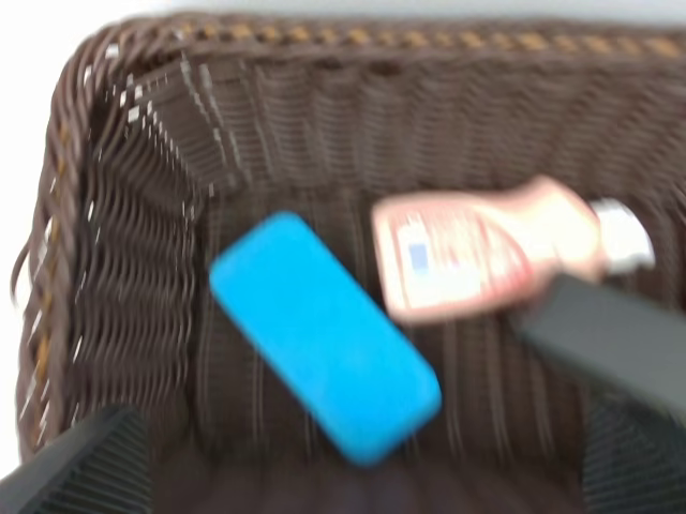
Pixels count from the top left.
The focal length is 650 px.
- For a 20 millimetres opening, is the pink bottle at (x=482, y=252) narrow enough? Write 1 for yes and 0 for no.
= 0
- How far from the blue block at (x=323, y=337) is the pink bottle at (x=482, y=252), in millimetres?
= 76
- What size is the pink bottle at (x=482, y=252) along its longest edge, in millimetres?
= 114
